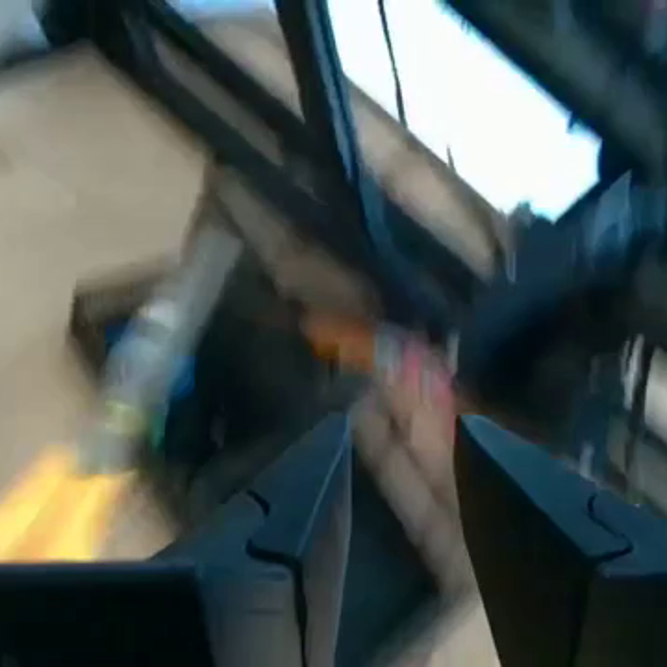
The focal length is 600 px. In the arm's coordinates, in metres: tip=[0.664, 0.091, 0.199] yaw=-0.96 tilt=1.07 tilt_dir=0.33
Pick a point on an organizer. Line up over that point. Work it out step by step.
Organizer: at (213, 378)
Going straight down, the gripper lands at: (170, 629)
Error right in the picture ≈ -0.007 m, ignoring height (the point only appears right of the landing spot because of the viewpoint)
Error up in the picture ≈ 0.102 m
Picture right, in the arm's axes = (cos(yaw), sin(yaw)) = (cos(-0.96), sin(-0.96)) = (0.574, -0.819)
Picture up, in the arm's axes = (-sin(yaw), cos(yaw)) = (0.819, 0.574)
Move = error right · picture right + error up · picture up = -0.007 · (0.574, -0.819) + 0.102 · (0.819, 0.574) = (0.080, 0.064) m
Target = tip + move = (0.664, 0.091) + (0.080, 0.064) = (0.744, 0.155) m
Length of the move = √(0.080² + 0.064²) = 0.102 m
Lined up already (within 0.02 m)? 0.102 ≥ 0.02, so no
